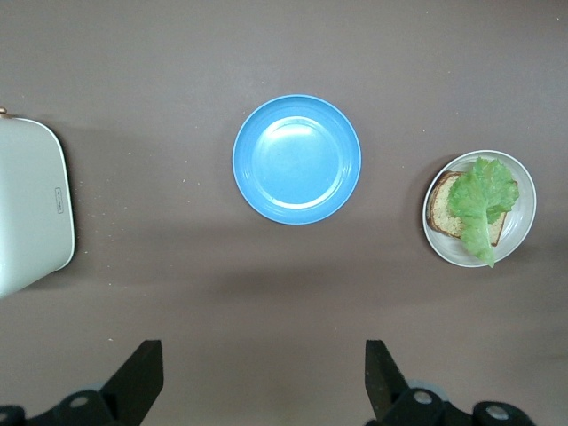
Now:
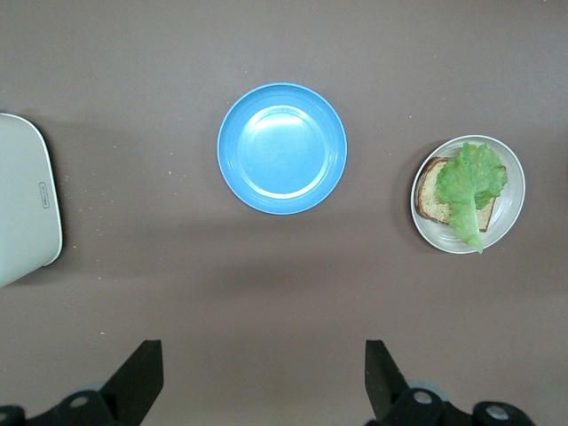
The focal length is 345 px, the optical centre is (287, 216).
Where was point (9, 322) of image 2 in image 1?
[17, 326]
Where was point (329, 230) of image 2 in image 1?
[341, 241]
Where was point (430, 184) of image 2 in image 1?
[443, 197]
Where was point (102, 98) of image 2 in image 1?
[119, 105]
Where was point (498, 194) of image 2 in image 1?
[509, 209]
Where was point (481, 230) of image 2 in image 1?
[492, 244]
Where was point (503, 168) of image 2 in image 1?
[515, 183]
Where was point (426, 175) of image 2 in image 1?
[438, 188]
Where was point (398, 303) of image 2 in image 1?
[408, 316]
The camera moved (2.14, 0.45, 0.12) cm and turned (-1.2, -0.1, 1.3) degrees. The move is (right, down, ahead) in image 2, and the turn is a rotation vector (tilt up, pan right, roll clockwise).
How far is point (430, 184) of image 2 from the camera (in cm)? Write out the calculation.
Match in image 1: (443, 197)
Lens distortion: small
Corrected for the turn = (443, 197) rotated by (1.2, 0.1, -1.3) degrees = (443, 186)
Disparity in x = 443 - 430 = 13 px
Pixels from centre = 443 - 287 = 156 px
Depth = (focal length * move right - pixels from centre * move ahead) / disparity = (345 * 2.14 - 156 * 0.12) / 13 = (738.3 - 18.72) / 13 = 719.58 / 13 = 55.4 cm
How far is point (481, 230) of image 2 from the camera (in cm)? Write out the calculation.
Match in image 1: (492, 244)
Lens distortion: small
Corrected for the turn = (492, 244) rotated by (1.2, 0.1, -1.3) degrees = (493, 232)
Disparity in x = 493 - 481 = 12 px
Pixels from centre = 493 - 287 = 206 px
Depth = (focal length * move right - pixels from centre * move ahead) / disparity = (345 * 2.14 - 206 * 0.12) / 12 = (738.3 - 24.72) / 12 = 713.58 / 12 = 59.5 cm
